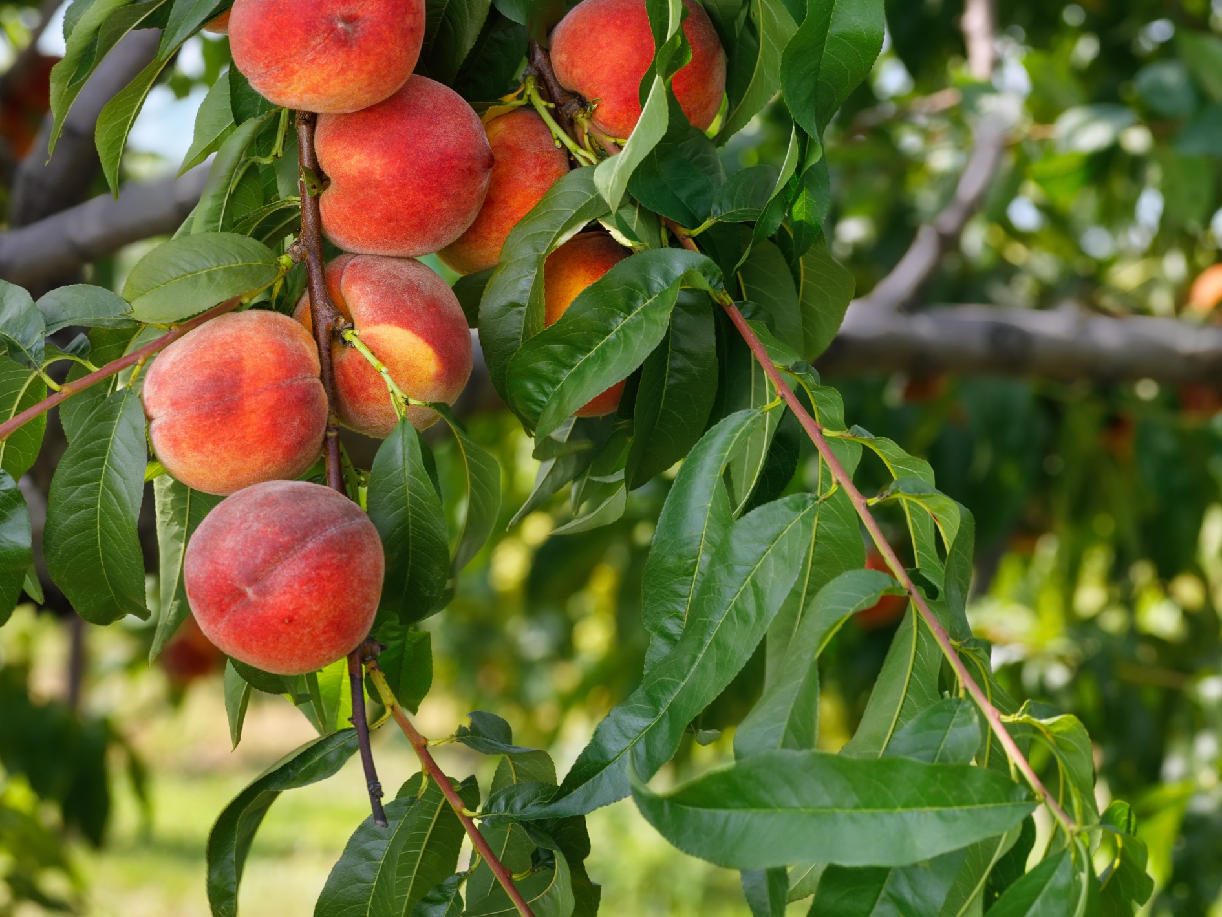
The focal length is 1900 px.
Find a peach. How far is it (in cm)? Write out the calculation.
Location: (286, 575)
Opposite edges: (185, 579), (383, 572)
Apparent size = sqrt((383 - 185)**2 + (579 - 572)**2) = 198 px
Physical size ~ 7.4 cm
Distance = focal length * physical size / apparent size = 1900 * 7.4 / 198 = 71.0 cm
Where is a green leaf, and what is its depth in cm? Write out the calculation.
Location: (832, 809)
Opposite edges: (644, 815), (1033, 806)
Apparent size = sqrt((1033 - 644)**2 + (815 - 806)**2) = 389 px
Physical size ~ 12.4 cm
Distance = focal length * physical size / apparent size = 1900 * 12.4 / 389 = 60.6 cm
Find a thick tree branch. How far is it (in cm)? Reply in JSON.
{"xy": [1080, 348], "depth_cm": 180.2}
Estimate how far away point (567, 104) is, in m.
0.80
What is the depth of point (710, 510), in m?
0.69
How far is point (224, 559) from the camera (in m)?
0.71
